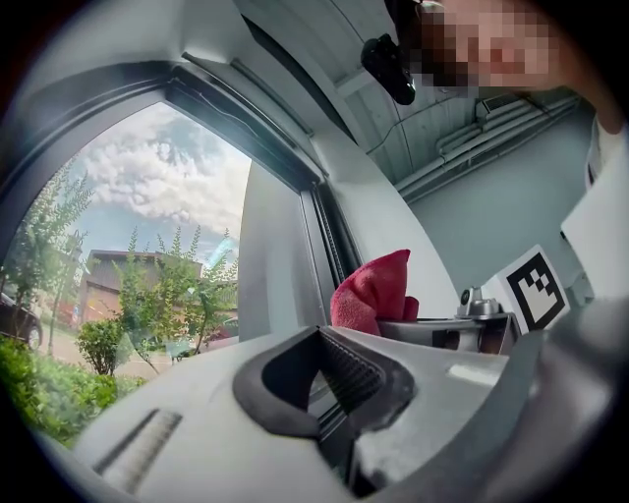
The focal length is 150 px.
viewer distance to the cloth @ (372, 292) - 5.2 inches
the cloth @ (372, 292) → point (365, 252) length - 14.2 inches
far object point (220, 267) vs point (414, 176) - point (220, 267)
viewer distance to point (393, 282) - 5.3 inches
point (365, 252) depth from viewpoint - 18.6 inches
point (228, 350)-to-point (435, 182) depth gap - 52.2 inches
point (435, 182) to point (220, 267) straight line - 123.7 inches
